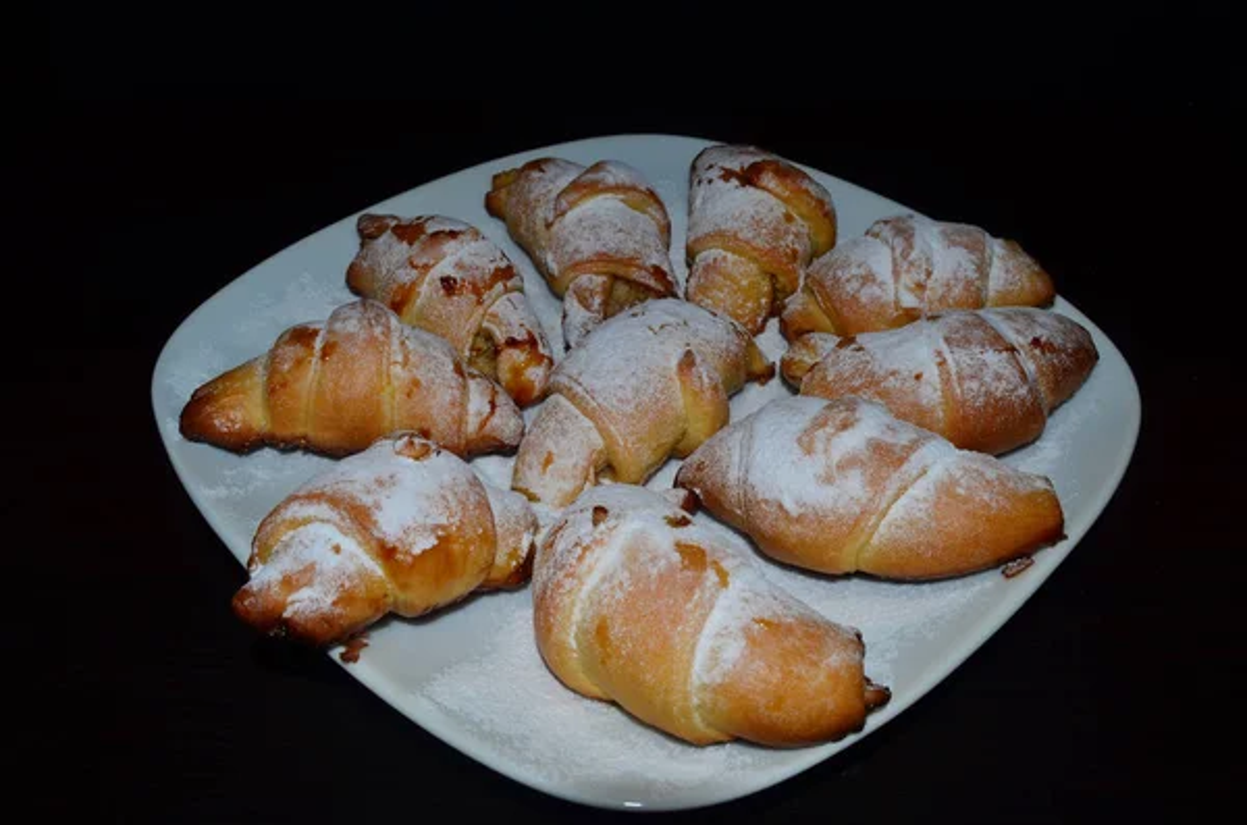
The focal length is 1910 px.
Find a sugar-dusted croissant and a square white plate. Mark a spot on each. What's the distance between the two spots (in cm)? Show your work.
Sugar-dusted croissant: pixel (867, 491), depth ≈ 50.8 cm
Square white plate: pixel (493, 634), depth ≈ 51.0 cm
Offset across the image ≈ 10.7 cm
Depth offset = 51.0 - 50.8 = 0.2 cm
Distance = √(offset across the image² + depth offset²) = √(10.7² + 0.2²) = 10.7 cm
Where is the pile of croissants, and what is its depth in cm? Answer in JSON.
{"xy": [649, 402], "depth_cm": 54.0}
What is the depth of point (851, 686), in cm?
46.7
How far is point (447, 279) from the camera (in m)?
0.587
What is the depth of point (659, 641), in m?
0.471
